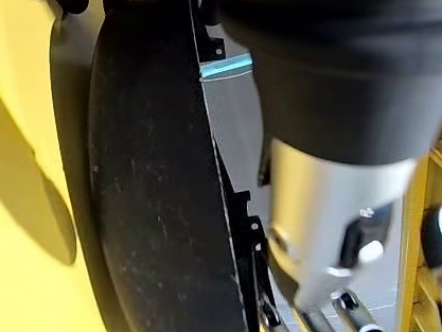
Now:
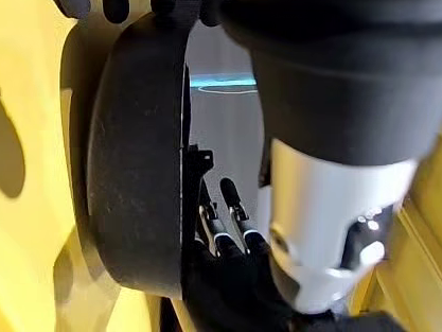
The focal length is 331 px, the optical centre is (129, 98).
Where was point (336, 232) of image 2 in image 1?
on the gripper
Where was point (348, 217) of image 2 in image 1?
on the gripper
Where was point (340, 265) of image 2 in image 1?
on the gripper
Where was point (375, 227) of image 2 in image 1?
on the gripper
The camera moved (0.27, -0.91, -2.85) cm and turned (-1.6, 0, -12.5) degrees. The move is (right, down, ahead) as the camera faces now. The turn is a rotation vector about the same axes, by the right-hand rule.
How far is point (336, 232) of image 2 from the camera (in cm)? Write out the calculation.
In image 1: it moves with the camera, so can't triangulate
Depth ≈ 7.4 cm
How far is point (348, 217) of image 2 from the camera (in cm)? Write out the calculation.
In image 1: it moves with the camera, so can't triangulate
Depth ≈ 7.0 cm
